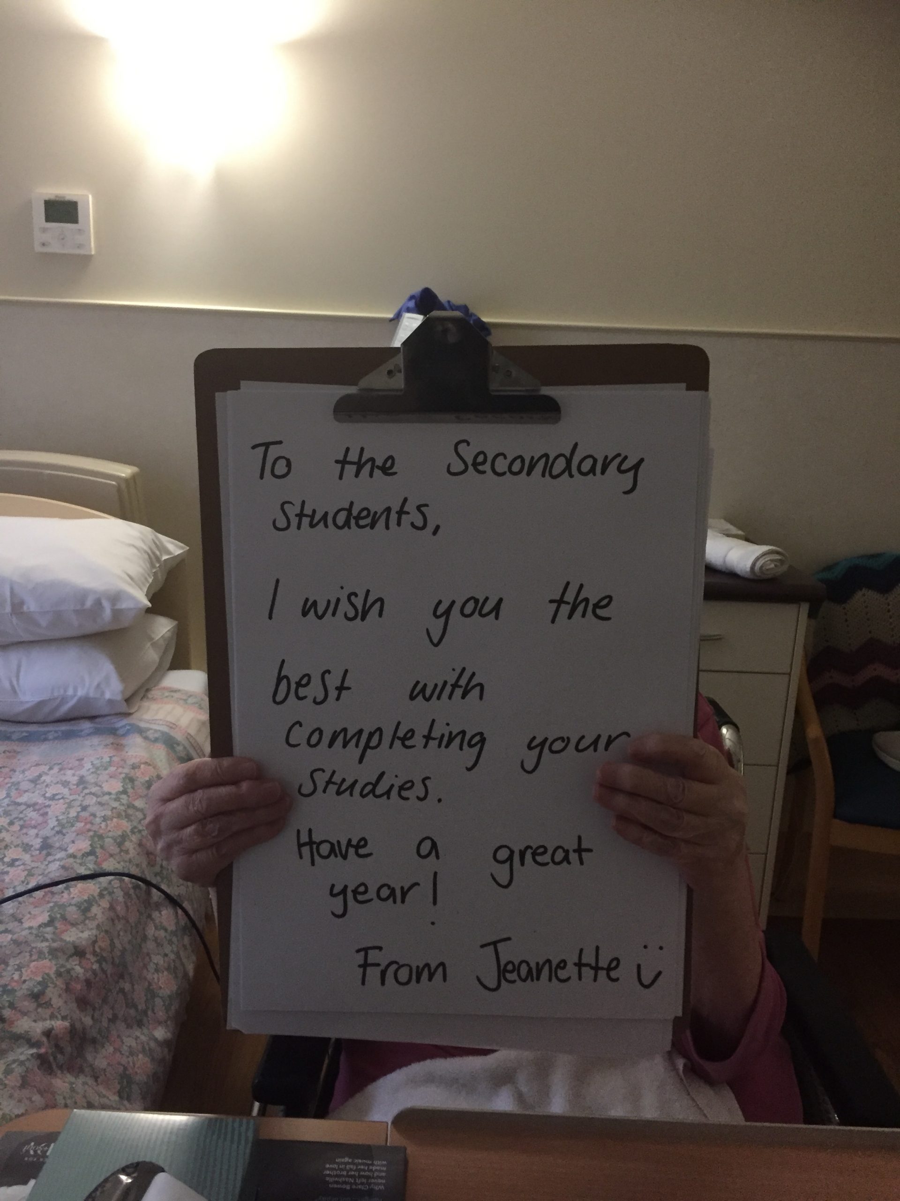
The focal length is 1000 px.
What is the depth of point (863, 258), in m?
1.34
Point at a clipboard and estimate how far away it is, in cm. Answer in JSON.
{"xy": [396, 408], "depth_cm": 42.5}
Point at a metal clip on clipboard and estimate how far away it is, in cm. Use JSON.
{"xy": [449, 382], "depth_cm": 42.5}
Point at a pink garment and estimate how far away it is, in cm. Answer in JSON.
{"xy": [738, 1071], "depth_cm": 56.2}
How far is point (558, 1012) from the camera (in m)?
0.45
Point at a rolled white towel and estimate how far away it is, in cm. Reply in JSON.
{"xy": [744, 558], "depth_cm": 116.4}
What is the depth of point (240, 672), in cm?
43.9
